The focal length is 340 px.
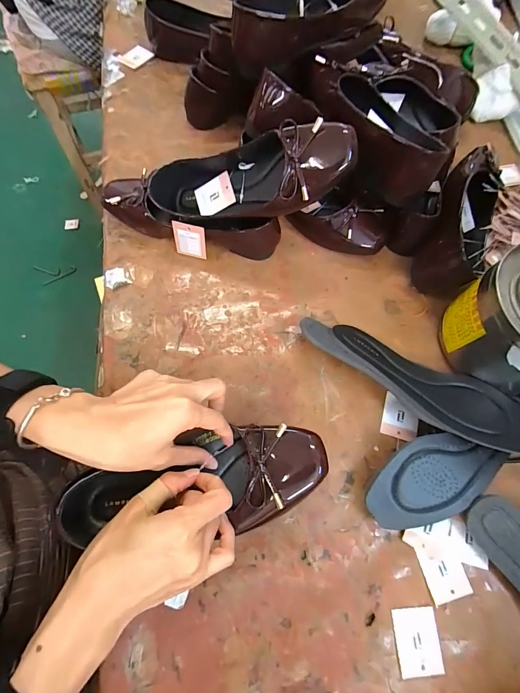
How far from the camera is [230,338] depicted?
409mm

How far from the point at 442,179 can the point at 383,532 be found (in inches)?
17.53

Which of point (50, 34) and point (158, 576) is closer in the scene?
point (158, 576)

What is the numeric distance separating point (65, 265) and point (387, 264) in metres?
1.169

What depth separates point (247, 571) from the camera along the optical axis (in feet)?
1.061

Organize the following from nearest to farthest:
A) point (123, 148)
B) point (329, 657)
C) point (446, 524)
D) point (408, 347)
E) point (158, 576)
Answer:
point (158, 576) → point (329, 657) → point (446, 524) → point (408, 347) → point (123, 148)

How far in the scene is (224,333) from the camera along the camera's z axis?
16.24 inches

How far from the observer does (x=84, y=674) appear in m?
0.219

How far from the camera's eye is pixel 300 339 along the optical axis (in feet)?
1.345

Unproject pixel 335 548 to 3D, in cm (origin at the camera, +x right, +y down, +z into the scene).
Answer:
(7.5, 20.0, 33.4)

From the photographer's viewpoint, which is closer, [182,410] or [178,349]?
[182,410]

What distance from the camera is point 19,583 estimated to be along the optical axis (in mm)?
269

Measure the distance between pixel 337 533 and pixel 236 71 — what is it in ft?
1.817

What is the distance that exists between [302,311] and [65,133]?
3.299 feet

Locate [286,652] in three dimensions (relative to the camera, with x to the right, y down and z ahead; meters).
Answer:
(0.023, 0.274, 0.301)

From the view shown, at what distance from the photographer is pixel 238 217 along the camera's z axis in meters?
0.382

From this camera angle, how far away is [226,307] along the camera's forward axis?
42.6 cm

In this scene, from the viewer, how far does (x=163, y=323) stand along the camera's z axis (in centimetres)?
41.2

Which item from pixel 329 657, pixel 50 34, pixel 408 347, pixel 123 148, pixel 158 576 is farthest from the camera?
pixel 50 34

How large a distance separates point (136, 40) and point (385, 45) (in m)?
0.415

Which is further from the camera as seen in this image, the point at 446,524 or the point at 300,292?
the point at 300,292

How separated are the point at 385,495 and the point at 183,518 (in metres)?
0.202

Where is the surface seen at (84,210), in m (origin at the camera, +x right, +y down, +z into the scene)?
(-0.674, -0.522, 1.291)
